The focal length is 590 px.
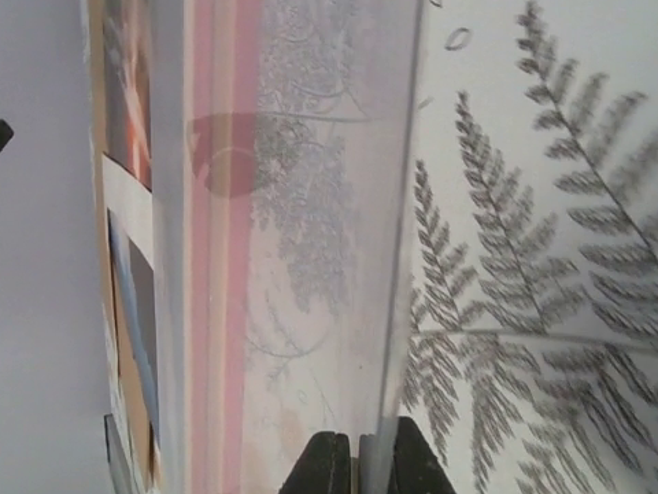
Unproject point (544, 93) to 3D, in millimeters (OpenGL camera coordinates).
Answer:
(33, 23, -88)

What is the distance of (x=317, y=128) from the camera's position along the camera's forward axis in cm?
15.9

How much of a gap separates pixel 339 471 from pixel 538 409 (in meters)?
0.040

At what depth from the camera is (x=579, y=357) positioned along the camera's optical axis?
8.7 centimetres

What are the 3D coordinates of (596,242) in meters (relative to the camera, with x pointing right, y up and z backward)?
(0.038, 0.001, -0.082)

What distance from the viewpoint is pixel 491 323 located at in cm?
10.4

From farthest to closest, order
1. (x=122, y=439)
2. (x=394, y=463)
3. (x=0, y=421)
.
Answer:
(x=0, y=421)
(x=122, y=439)
(x=394, y=463)

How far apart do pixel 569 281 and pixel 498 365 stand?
0.076ft

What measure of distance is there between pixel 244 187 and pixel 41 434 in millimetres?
797

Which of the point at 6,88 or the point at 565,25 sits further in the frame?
the point at 6,88

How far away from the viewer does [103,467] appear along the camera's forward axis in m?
0.902

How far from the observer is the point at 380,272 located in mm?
136

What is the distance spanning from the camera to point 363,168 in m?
0.139

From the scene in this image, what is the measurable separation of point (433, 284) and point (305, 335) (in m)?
0.071

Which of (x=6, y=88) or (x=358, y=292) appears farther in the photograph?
(x=6, y=88)

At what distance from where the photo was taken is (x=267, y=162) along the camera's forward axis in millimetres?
195

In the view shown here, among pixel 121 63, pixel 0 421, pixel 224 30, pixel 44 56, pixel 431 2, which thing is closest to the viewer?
pixel 431 2

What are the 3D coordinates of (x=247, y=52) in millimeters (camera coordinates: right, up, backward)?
(-26, 63, -192)

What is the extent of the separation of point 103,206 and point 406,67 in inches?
21.34

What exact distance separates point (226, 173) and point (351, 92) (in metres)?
0.082

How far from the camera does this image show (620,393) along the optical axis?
81 millimetres

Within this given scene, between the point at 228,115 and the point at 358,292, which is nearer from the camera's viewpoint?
the point at 358,292

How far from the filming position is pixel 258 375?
0.222 metres
